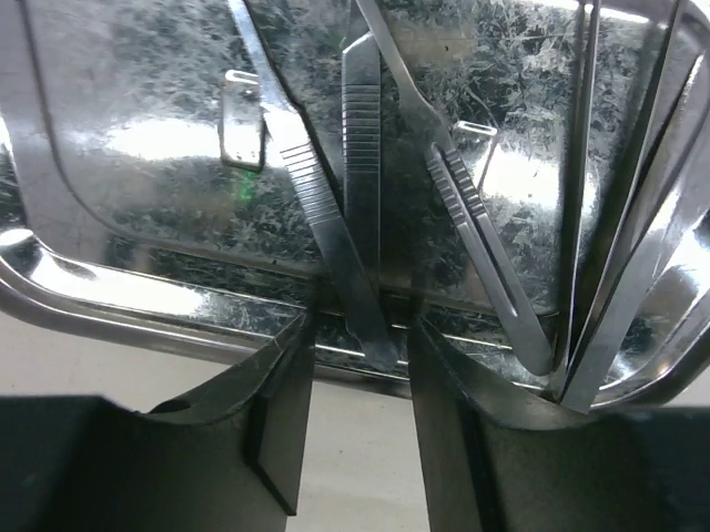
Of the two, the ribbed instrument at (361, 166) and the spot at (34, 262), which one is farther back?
The spot at (34, 262).
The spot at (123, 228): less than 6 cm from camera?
No.
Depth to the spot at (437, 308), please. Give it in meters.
0.144 m.
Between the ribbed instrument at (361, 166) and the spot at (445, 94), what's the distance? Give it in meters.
0.028 m.
